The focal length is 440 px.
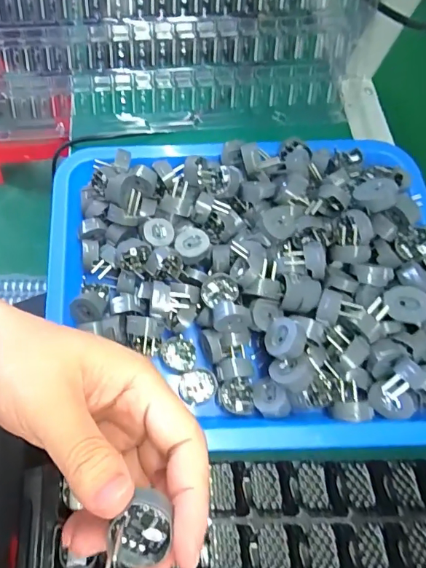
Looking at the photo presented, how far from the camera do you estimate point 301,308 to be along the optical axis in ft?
1.14

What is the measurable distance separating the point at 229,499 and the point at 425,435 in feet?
0.47

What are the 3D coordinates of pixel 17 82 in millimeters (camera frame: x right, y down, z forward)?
(-193, -197, 380)

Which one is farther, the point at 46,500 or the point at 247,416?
the point at 247,416

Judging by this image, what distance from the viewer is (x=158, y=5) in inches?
14.68

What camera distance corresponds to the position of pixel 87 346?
209mm

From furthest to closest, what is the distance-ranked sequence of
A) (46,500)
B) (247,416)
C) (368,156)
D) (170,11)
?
(368,156), (170,11), (247,416), (46,500)

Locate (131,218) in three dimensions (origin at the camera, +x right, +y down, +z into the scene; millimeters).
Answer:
(-75, -58, 361)

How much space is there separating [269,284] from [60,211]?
0.19 meters

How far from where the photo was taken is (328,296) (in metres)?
0.34

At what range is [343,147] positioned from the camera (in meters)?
0.42

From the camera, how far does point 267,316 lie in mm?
348

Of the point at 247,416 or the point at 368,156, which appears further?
the point at 368,156

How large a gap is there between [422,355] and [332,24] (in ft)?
1.01

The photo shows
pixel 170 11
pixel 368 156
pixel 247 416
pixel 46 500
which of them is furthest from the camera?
pixel 368 156

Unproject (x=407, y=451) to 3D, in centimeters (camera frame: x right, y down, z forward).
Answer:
(12.3, 11.1, 33.4)

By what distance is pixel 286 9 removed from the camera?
404mm

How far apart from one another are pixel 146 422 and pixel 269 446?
13.9cm

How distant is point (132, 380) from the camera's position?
0.677 ft

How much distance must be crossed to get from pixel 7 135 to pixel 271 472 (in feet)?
1.25

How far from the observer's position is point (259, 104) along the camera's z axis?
44.5 centimetres
